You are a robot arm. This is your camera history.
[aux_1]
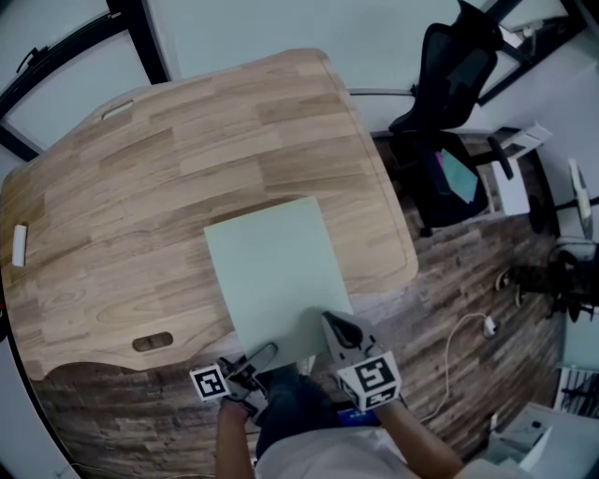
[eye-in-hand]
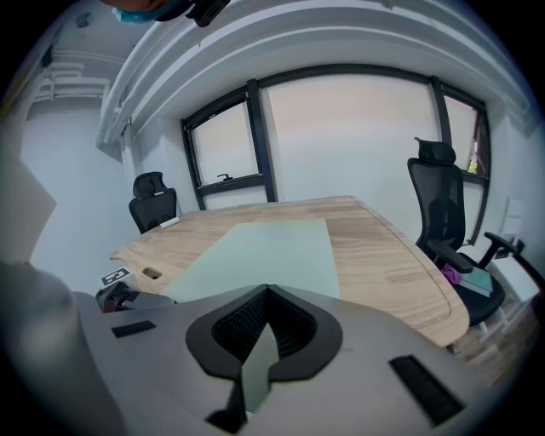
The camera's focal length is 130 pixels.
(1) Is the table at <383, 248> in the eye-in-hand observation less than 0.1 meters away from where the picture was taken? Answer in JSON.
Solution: {"answer": false}
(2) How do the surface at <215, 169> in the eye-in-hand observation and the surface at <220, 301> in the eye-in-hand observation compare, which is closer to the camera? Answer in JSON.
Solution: {"answer": "surface at <220, 301> in the eye-in-hand observation"}
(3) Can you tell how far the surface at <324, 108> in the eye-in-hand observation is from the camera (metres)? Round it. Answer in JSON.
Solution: {"answer_m": 0.74}
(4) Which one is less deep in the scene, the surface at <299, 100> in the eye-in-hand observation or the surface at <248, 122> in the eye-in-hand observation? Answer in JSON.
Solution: {"answer": "surface at <299, 100> in the eye-in-hand observation"}
